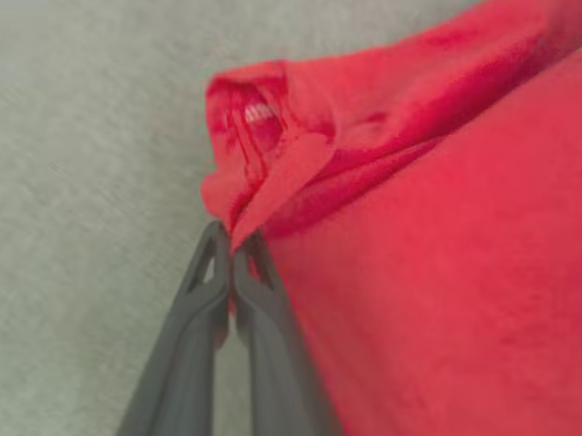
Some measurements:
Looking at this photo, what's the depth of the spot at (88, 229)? 5.7 inches
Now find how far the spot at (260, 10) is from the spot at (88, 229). 4.6 inches
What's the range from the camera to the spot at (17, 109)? 5.8 inches
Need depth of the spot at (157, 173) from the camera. 5.9 inches
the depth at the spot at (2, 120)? 5.8 inches
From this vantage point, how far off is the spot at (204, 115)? 6.0 inches
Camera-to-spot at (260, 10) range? 6.3 inches
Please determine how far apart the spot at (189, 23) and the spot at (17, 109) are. 3.3 inches
